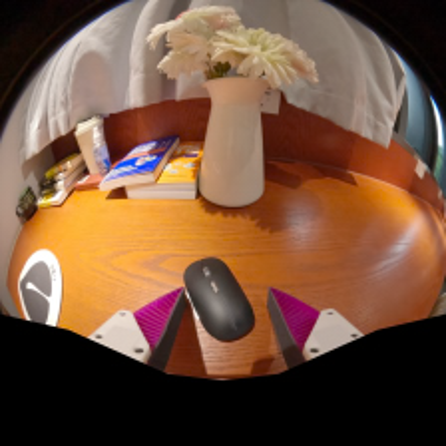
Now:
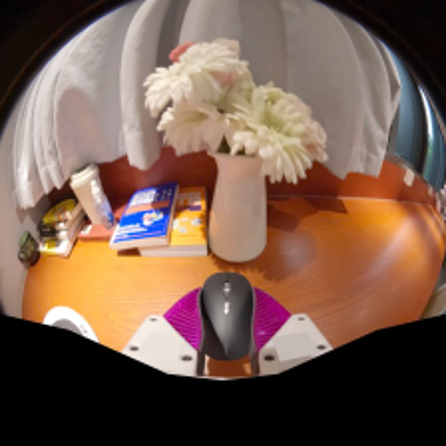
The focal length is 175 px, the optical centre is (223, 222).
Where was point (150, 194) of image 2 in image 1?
[149, 145]
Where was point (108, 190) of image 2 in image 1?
[110, 142]
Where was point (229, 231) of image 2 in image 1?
[220, 166]
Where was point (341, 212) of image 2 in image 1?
[350, 183]
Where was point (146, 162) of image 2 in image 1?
[144, 99]
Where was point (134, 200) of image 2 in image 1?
[133, 151]
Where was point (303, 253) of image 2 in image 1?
[306, 210]
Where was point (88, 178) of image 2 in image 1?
[92, 125]
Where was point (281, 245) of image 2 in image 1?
[281, 199]
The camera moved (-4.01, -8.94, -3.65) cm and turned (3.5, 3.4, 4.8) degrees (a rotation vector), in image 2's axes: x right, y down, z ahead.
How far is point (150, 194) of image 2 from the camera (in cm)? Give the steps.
Match in image 1: (149, 145)
Lens distortion: too large to triangulate
Estimated depth ≈ 44.7 cm
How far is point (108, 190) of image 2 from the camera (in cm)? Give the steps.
Match in image 1: (110, 142)
Lens distortion: too large to triangulate
Estimated depth ≈ 46.1 cm
